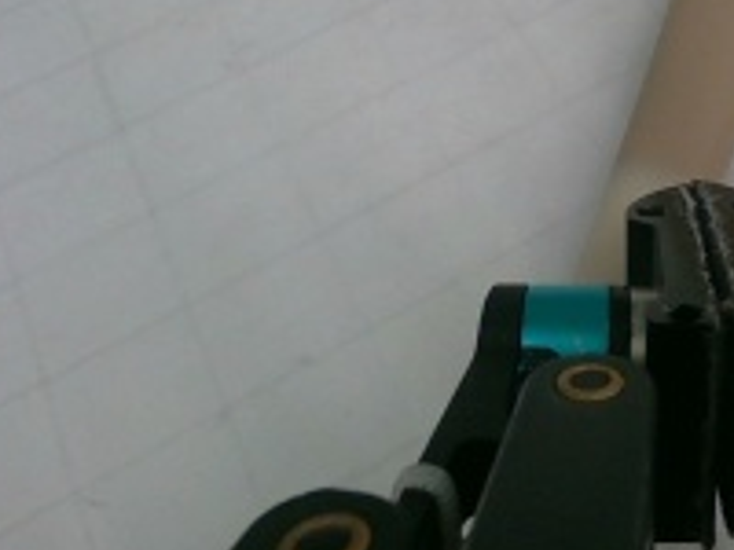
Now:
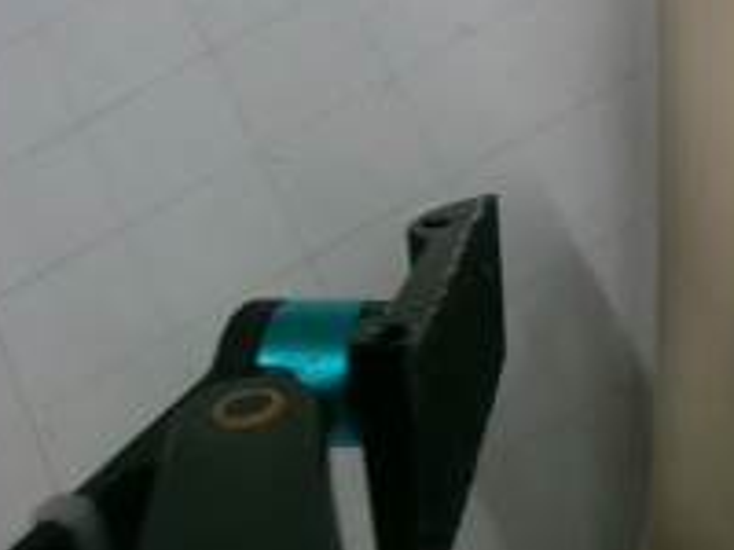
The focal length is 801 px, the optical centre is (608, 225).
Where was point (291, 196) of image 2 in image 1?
[104, 543]
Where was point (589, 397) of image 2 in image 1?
out of view
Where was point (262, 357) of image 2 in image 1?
on the gripper
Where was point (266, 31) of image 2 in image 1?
[104, 359]
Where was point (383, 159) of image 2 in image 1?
[206, 501]
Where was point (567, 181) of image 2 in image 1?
hidden
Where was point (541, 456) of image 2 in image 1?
out of view
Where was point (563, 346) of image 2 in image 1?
out of view
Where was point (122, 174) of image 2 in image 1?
out of view
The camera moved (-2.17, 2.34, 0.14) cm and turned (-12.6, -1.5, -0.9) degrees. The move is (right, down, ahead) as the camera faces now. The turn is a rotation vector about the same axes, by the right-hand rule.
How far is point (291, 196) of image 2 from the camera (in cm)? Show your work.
Same point in image 1: (104, 543)
Lens distortion: small
Without the rotation = (104, 543) rotated by (12.6, 1.5, 0.9) degrees = (157, 342)
Shift in y = 342 - 196 = 146 px
Pixels from centre = 342 - 225 = 117 px
Depth = (focal length × move down - pixels from centre × move ahead) / shift = (801 × 2.34 - 117 × 0.14) / 146 = (1874.34 - 16.38) / 146 = 1857.96 / 146 = 12.7 cm
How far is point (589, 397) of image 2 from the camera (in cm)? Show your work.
Same point in image 1: out of view, so can't triangulate
Depth ≈ 11.3 cm
